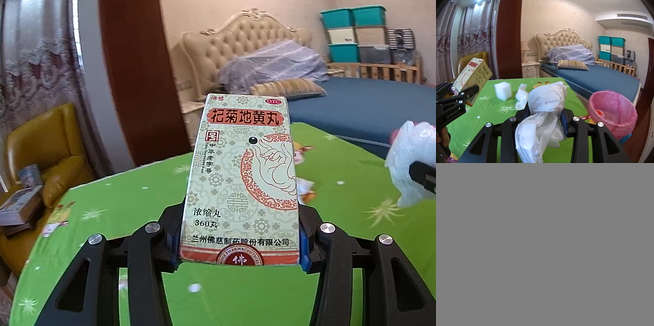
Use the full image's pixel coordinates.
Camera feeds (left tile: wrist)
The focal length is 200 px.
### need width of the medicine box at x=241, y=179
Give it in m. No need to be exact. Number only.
0.05

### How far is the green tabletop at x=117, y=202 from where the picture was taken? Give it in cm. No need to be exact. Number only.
37

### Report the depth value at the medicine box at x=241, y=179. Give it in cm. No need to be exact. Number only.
9

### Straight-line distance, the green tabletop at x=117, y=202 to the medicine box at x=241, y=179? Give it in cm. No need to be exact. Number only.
42

